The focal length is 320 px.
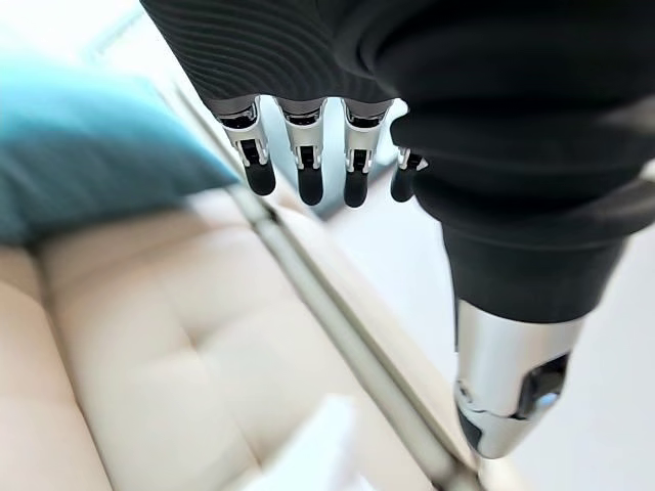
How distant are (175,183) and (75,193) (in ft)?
0.438

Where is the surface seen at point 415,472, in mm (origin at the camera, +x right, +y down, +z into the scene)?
(115, 294, 450)

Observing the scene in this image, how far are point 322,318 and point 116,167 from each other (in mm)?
400

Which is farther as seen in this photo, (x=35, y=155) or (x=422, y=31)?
(x=35, y=155)

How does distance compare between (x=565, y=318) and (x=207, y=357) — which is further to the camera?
(x=207, y=357)

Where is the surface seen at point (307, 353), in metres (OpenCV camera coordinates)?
(-0.042, 0.144, 0.511)

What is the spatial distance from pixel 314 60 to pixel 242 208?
651 mm

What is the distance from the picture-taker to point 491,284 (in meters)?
0.059

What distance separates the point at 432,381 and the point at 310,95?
1.716 ft

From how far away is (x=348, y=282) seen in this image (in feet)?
1.975

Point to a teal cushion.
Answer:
(83, 154)

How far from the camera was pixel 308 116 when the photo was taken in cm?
13.7

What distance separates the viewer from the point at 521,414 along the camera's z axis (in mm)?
72

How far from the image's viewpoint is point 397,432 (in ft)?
1.598

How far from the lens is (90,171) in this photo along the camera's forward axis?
0.453 metres

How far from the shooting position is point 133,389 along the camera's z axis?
452 millimetres

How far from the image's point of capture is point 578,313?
2.24 inches
